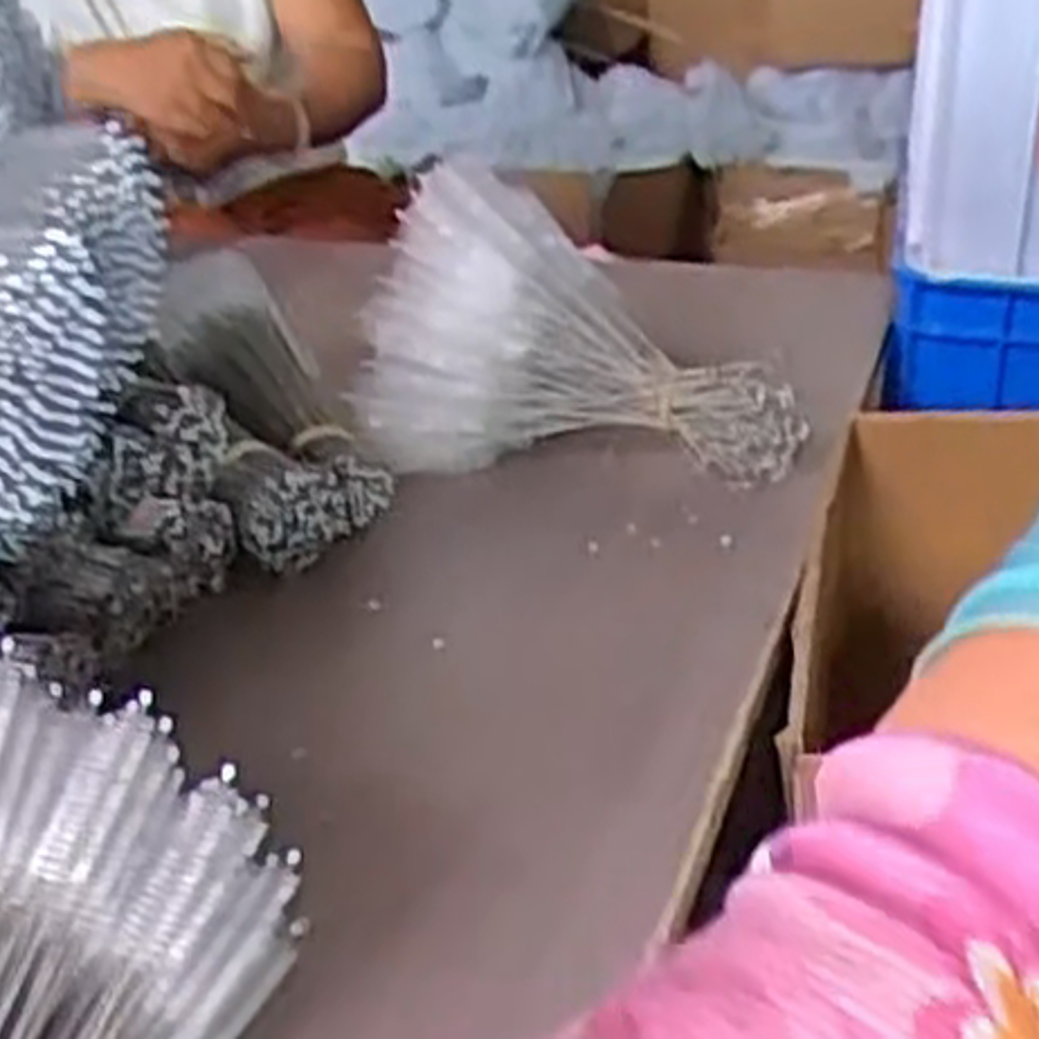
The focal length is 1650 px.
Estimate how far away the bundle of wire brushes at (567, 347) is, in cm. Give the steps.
Edges: (410, 195), (786, 473)
True span: about 22.9 cm
Span in the image = sqrt((786 - 410)^2 + (473 - 195)^2) = 468 px
Depth = focal length * true span / span in the image = 1650 * 22.9 / 468 = 80.7 cm
